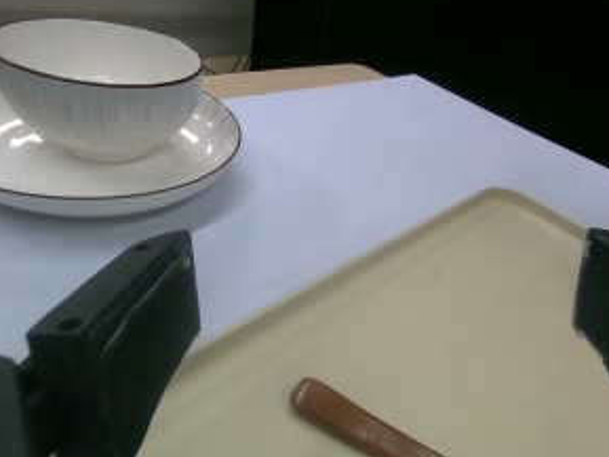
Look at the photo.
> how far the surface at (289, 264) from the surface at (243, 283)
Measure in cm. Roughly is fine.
roughly 3 centimetres
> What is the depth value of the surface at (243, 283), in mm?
roughly 253 millimetres
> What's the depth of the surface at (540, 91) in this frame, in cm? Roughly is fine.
roughly 116 centimetres
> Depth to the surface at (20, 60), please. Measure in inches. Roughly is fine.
roughly 11 inches
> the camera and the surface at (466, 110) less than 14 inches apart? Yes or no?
no
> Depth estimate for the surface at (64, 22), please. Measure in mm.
roughly 311 millimetres
